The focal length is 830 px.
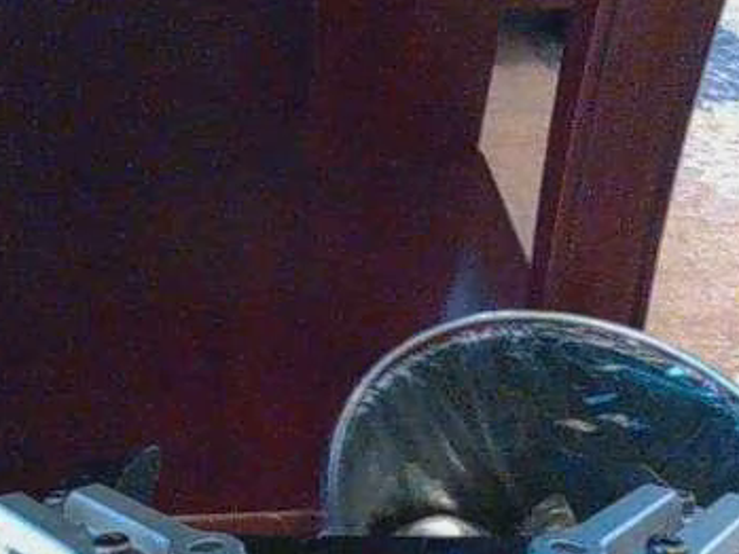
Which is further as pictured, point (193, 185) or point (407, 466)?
point (193, 185)

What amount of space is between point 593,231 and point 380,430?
0.176 metres

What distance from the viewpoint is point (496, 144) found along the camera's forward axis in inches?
42.40

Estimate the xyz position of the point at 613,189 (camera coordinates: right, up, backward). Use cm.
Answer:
(13.6, 4.9, -47.4)

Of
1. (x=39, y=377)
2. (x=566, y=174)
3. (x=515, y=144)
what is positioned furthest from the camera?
(x=515, y=144)

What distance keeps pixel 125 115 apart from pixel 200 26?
0.403 ft

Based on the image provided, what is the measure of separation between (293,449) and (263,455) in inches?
0.87

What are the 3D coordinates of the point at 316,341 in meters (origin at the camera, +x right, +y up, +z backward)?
(-0.044, -0.053, -0.676)

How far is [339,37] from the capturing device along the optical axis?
0.784 meters

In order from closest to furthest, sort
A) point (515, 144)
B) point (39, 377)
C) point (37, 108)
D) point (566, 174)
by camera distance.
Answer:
1. point (566, 174)
2. point (39, 377)
3. point (37, 108)
4. point (515, 144)

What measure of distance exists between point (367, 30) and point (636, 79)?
0.394 meters

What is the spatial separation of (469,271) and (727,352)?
267mm

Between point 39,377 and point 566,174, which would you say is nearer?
point 566,174

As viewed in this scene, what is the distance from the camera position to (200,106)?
2.663 feet

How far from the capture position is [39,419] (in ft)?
1.961

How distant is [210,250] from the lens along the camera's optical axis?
74.7 centimetres

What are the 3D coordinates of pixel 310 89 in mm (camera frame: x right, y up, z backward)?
(-60, 187, -825)

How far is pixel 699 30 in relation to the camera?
0.428 m

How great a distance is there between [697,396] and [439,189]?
0.463m

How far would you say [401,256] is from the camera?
763 millimetres

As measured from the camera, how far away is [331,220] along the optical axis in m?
0.794

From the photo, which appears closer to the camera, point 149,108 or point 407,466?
point 407,466

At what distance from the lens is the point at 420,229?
797mm
